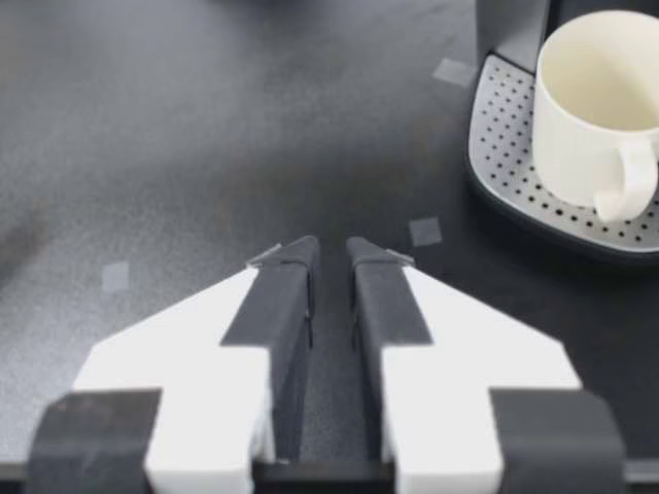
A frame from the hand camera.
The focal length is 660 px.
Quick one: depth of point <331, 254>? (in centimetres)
Its depth is about 43.8 centimetres.
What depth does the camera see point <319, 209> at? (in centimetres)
Looks like 45.6 centimetres.
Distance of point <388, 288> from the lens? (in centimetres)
9.1 centimetres or so.
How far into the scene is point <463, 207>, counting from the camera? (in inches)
The camera is 17.3 inches from point <463, 207>.
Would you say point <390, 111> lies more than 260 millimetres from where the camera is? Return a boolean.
True
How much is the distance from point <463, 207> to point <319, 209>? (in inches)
I get 3.9 inches.
